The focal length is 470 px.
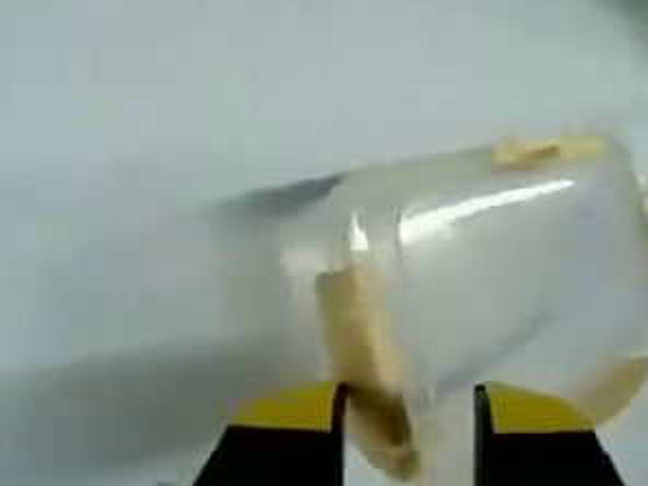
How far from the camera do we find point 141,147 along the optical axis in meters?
0.158

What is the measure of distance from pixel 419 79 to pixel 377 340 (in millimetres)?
154

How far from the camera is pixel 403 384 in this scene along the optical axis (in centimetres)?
11.4

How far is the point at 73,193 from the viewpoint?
0.146 m

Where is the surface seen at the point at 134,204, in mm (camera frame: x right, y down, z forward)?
(-69, -11, 157)

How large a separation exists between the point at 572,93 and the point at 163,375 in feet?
1.027

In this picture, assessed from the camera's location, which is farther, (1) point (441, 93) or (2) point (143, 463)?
(1) point (441, 93)

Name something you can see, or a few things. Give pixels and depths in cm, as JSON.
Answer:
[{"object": "white desk", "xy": [49, 66], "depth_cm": 14.1}]

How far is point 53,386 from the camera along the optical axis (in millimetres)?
137

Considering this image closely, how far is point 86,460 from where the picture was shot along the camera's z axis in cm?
13.9

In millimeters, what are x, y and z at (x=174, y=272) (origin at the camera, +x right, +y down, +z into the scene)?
(-54, 12, 162)

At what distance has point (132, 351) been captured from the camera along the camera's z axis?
0.497 ft

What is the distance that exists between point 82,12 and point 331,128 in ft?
0.387

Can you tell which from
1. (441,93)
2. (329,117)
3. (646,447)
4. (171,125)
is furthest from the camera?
(646,447)

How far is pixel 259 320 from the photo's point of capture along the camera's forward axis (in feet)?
0.577

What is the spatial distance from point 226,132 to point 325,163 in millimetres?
44

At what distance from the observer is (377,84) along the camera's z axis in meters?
0.208

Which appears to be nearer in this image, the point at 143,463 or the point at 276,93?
the point at 143,463
